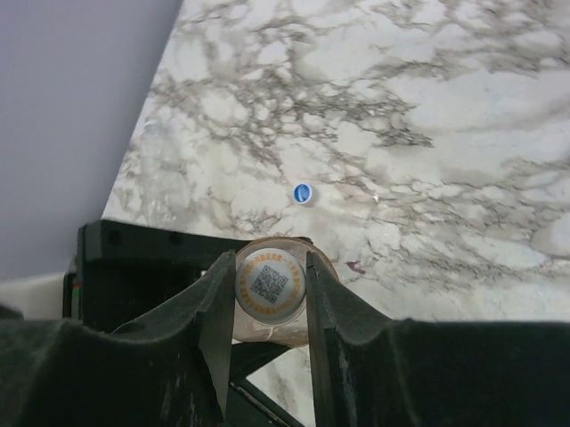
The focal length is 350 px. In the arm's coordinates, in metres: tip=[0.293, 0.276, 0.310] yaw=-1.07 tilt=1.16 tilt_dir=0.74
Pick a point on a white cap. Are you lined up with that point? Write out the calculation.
White cap: at (270, 276)
Spot straight below the gripper: (274, 261)
Gap right in the image ≈ 0.006 m
Gap up in the image ≈ -0.006 m
Image right, in the arm's axes = (cos(yaw), sin(yaw)) = (cos(-1.07), sin(-1.07)) = (0.480, -0.877)
Image up, in the arm's axes = (-sin(yaw), cos(yaw)) = (0.877, 0.480)
Move = gap right * image right + gap up * image up = 0.006 * (0.480, -0.877) + (-0.006) * (0.877, 0.480) = (-0.002, -0.008) m
New position = tip + move = (0.293, 0.276) + (-0.002, -0.008) = (0.291, 0.268) m
Length of the move = sqrt((-0.002)^2 + (-0.008)^2) = 0.008 m
Lined up (within 0.02 m)? 0.008 < 0.02, so yes
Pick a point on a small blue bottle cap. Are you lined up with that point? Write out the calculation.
Small blue bottle cap: at (304, 191)
Spot straight below the gripper: (274, 261)
Gap right in the image ≈ -0.125 m, after correcting for the viewing angle (in raw pixels, the point is right of the landing spot)
Gap up in the image ≈ 0.123 m
Image right, in the arm's axes = (cos(yaw), sin(yaw)) = (cos(-1.07), sin(-1.07)) = (0.480, -0.877)
Image up, in the arm's axes = (-sin(yaw), cos(yaw)) = (0.877, 0.480)
Move = gap right * image right + gap up * image up = -0.125 * (0.480, -0.877) + 0.123 * (0.877, 0.480) = (0.048, 0.169) m
New position = tip + move = (0.293, 0.276) + (0.048, 0.169) = (0.341, 0.445) m
Length of the move = sqrt(0.048^2 + 0.169^2) = 0.176 m
Lined up (within 0.02 m)? 0.176 >= 0.02, so no
